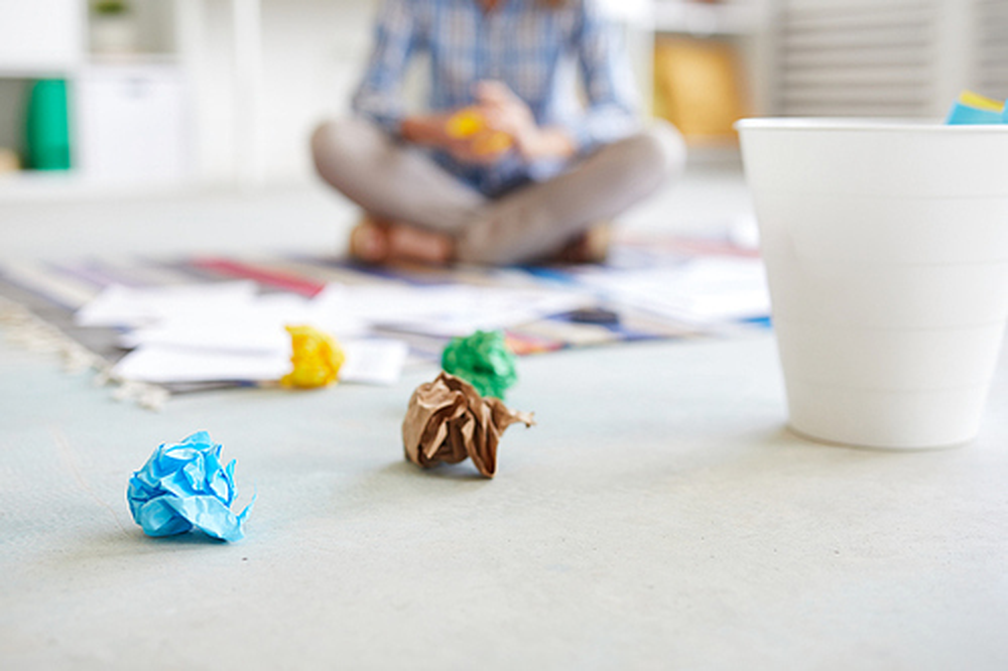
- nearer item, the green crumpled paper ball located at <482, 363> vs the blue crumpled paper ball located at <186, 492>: the blue crumpled paper ball
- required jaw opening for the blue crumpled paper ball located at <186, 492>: 0.08 meters
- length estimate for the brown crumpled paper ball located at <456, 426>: 0.10 meters
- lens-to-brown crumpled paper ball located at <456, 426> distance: 1.30 meters
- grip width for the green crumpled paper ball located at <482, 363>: 0.07 meters
